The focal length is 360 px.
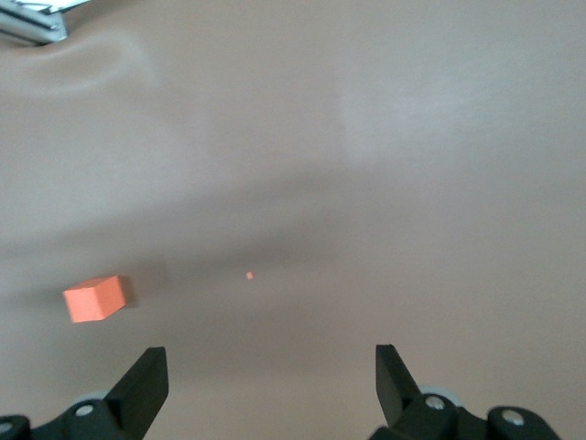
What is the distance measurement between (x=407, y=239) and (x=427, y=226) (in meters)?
0.04

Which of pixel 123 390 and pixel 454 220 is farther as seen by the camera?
pixel 454 220

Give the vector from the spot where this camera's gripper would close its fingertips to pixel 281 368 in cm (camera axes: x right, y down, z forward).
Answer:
(-1.4, 20.7, 48.0)

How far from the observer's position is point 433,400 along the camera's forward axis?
104 millimetres

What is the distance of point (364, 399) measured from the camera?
62.5cm

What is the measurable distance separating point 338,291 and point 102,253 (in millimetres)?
445

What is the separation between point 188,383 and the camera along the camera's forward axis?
0.69 meters

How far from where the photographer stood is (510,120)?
19.12 inches

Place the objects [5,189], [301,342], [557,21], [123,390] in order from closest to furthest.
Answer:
[123,390] → [557,21] → [301,342] → [5,189]

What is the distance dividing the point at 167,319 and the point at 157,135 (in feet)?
1.11

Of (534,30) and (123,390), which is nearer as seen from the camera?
(123,390)

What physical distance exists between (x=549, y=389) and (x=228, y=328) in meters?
0.54

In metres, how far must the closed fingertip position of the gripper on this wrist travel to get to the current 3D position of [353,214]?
0.41

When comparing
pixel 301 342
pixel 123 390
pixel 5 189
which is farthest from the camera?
pixel 5 189

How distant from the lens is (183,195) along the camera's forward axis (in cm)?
60.6

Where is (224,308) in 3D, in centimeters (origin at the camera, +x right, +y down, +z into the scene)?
(-12.7, 15.7, 63.9)

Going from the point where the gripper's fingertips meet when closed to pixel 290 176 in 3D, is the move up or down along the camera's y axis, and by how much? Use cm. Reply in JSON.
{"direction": "up", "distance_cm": 13.1}

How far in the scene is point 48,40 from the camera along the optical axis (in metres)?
0.58

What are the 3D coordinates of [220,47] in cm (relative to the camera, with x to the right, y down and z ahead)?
(-11.5, -26.7, 54.0)

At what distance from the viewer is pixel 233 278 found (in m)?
0.62

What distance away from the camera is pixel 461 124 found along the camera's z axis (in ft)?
1.64

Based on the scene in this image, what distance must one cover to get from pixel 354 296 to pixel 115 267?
0.45m

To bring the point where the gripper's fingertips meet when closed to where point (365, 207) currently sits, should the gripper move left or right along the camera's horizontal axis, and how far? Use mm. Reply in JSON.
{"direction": "right", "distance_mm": 120}

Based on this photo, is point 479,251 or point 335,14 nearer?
point 335,14

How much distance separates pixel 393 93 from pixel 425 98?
0.04 meters

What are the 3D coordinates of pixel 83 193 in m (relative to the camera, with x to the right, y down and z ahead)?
(-0.386, -0.050, 0.642)

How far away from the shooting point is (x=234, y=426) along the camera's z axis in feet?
2.28
